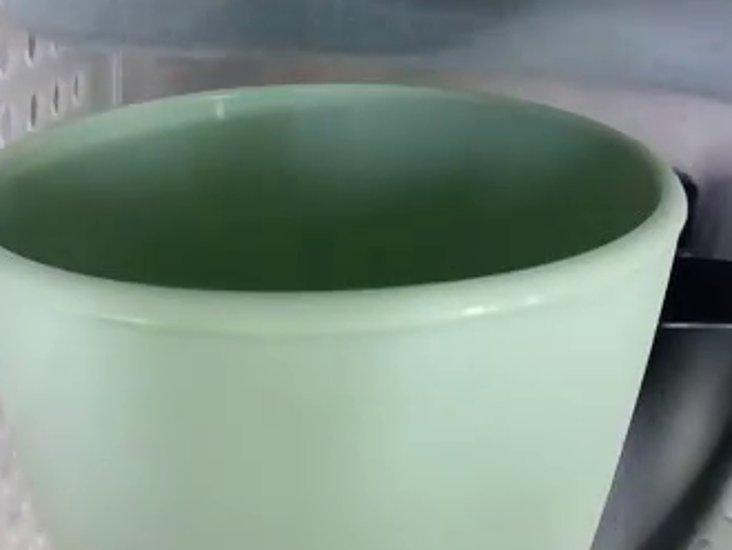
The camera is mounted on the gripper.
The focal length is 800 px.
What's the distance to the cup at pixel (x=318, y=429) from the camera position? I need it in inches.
about 2.6 inches
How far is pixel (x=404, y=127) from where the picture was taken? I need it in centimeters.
about 13.2 centimeters
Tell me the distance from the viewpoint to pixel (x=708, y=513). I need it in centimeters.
about 16.1 centimeters
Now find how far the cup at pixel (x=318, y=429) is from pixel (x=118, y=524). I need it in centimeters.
about 2.7 centimeters
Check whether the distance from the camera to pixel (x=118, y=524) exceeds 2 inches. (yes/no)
yes
